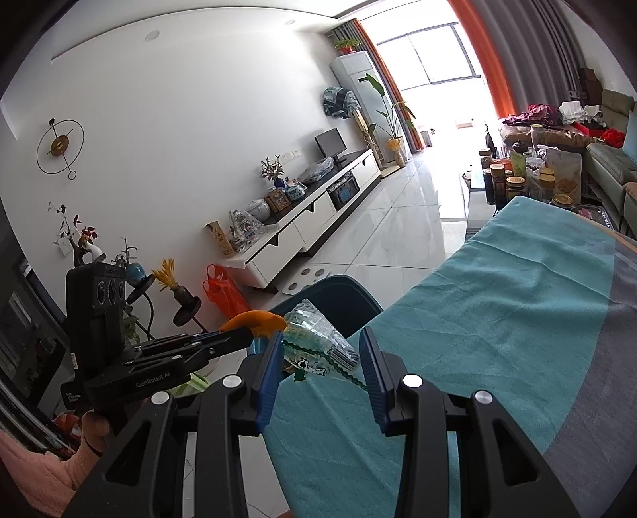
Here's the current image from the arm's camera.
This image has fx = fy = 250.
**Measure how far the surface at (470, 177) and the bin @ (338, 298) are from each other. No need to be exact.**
1967 mm.

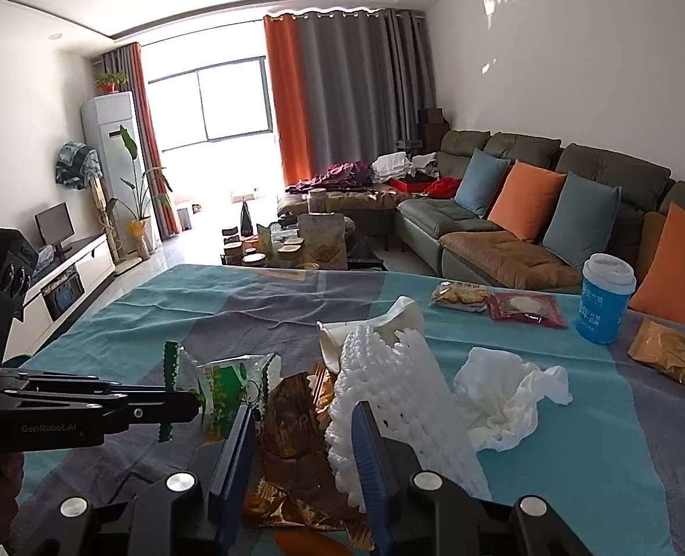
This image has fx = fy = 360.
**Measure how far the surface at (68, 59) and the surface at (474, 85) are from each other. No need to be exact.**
3823 mm.

